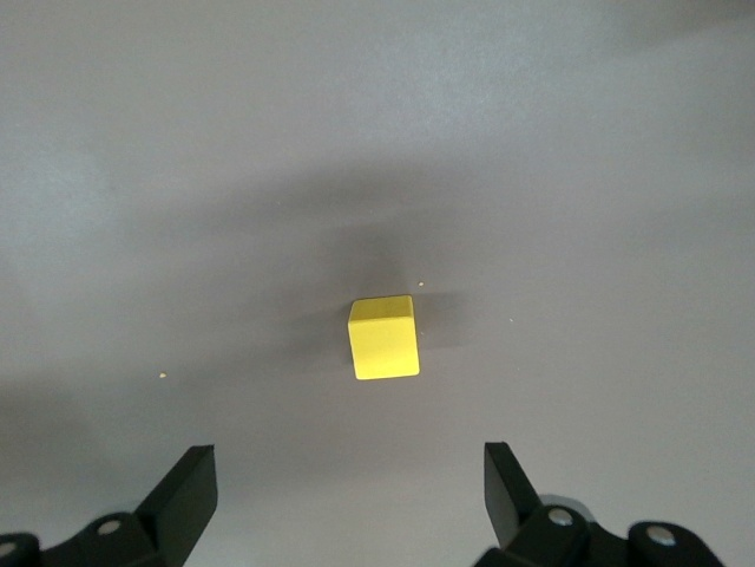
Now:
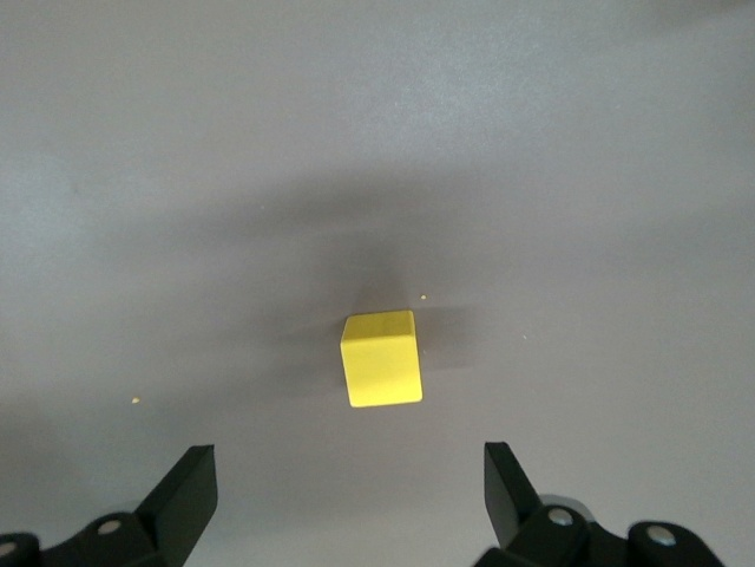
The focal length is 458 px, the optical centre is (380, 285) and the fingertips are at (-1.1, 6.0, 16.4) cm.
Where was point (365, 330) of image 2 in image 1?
[369, 312]
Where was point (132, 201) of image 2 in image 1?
[163, 197]
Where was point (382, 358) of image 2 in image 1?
[384, 337]
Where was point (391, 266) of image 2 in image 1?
[392, 256]
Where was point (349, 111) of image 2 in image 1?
[356, 119]
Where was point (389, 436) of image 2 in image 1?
[390, 407]
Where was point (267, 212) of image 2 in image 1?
[282, 207]
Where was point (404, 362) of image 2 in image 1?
[403, 340]
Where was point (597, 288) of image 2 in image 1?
[578, 278]
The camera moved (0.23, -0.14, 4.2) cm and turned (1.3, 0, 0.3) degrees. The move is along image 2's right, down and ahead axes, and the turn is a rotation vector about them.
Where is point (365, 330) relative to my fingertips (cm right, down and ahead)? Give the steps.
Same point in image 1: (369, 312)
Lens distortion: small
With the camera's turn undone = (369, 312) rotated by (-1.3, 0, -0.3) degrees = (369, 323)
Shift in y = 323 − 330 = -7 px, too small to triangulate
Depth by eye ≈ 31.8 cm
Right of the camera = (x − centre x) × depth ÷ focal length = (365 − 380) × 31.8 ÷ 458 = -1.0 cm
Down from the camera = (y − centre y) × depth ÷ focal length = (330 − 285) × 31.8 ÷ 458 = 3.1 cm
From the fingertips = (right, down, depth) − fingertips = (-1.0, 3.1, 31.8) − (-1.1, 6.0, 16.4) = (0.1, -2.9, 15.4) cm
Is that point where the fingertips would close? no
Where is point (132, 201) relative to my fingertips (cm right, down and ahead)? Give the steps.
Same point in image 1: (163, 197)
Lens distortion: small
With the camera's turn undone = (163, 197) rotated by (-1.3, 0, -0.3) degrees = (163, 209)
Shift in x = 163 − 132 = 31 px
Pixels from centre = 163 − 380 = -217 px
Depth = (focal length × move right − pixels from centre × move ahead) ÷ shift = (458 × 0.23 − (-217) × 4.2) ÷ 31 = (105.34 − (-911.4)) ÷ 31 = 1016.74 ÷ 31 = 32.8 cm
Right of the camera ≈ -17.9 cm
Down from the camera ≈ -6.1 cm
From the fingertips = (right, down, depth) − fingertips = (-17.9, -6.1, 32.8) − (-1.1, 6.0, 16.4) = (-16.8, -12.1, 16.4) cm
Is that point where the fingertips would close? no
